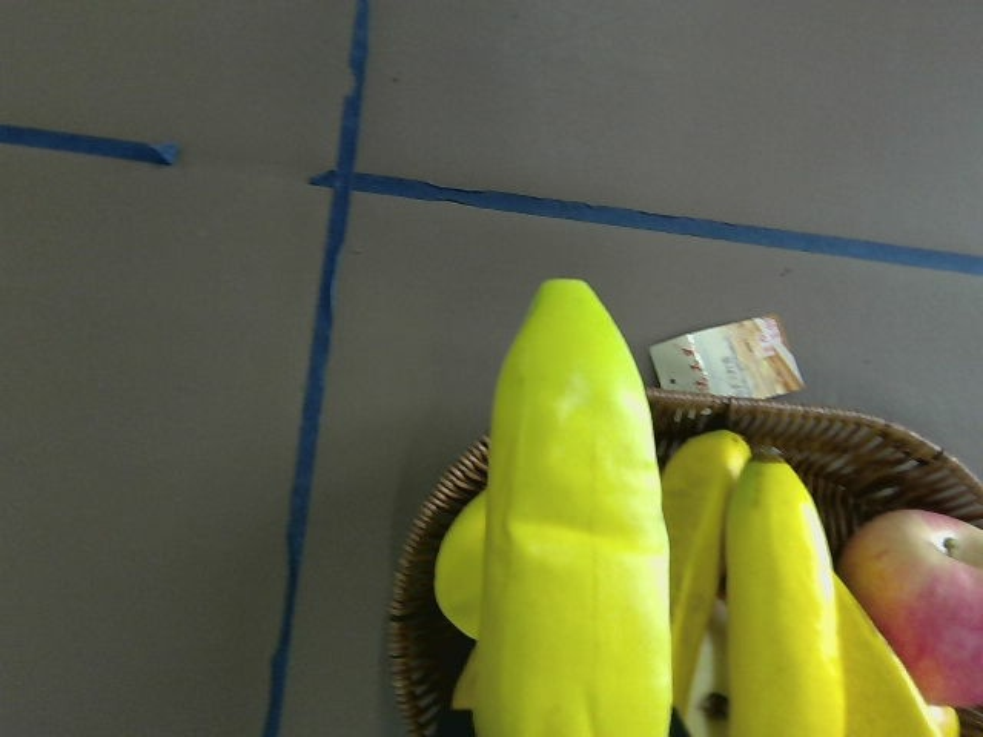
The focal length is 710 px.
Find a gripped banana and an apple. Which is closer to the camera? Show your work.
Gripped banana: pixel (576, 538), depth ≈ 11.2 cm
Apple: pixel (905, 590), depth ≈ 30.3 cm
Depths: 11.2 < 30.3
Closer to the camera: gripped banana
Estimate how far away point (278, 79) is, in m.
0.38
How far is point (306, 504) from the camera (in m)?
0.38
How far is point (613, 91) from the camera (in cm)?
38.7
